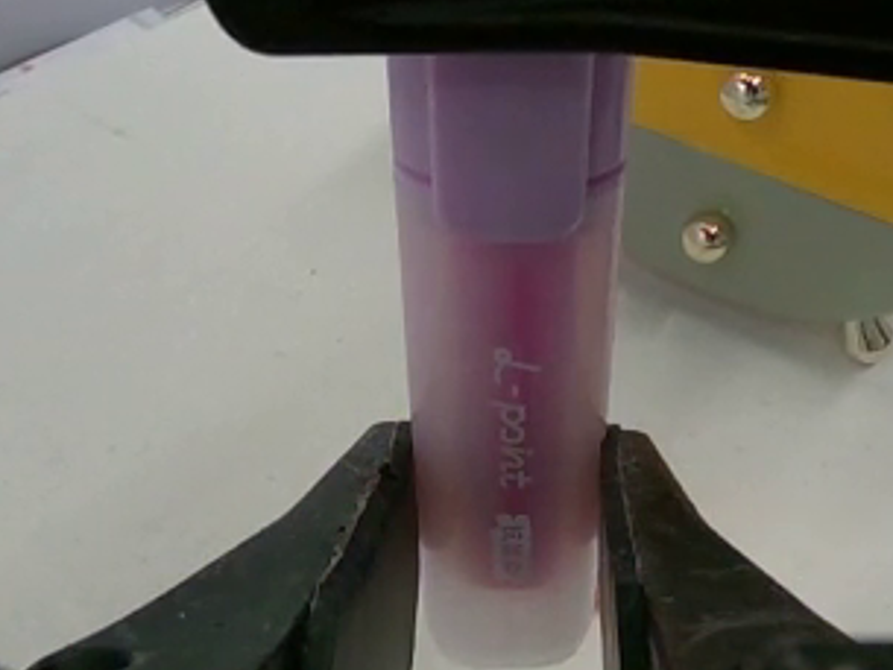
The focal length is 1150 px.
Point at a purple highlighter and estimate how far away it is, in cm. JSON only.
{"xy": [507, 141], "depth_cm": 10.7}
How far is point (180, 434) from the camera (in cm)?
47.1
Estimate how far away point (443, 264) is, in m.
0.12
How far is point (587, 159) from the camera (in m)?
0.11
